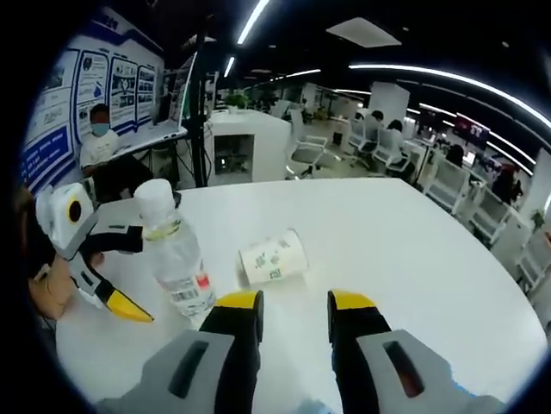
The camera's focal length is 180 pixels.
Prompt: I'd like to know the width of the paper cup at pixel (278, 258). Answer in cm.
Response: Maybe 5.8 cm.

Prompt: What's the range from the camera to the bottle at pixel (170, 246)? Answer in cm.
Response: Estimated at 12.1 cm.

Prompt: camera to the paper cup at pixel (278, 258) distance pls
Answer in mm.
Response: Depth: 239 mm.

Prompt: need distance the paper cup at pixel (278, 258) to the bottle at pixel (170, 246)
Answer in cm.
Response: Estimated: 14.6 cm.

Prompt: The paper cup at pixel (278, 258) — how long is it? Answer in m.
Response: Somewhere around 0.088 m.

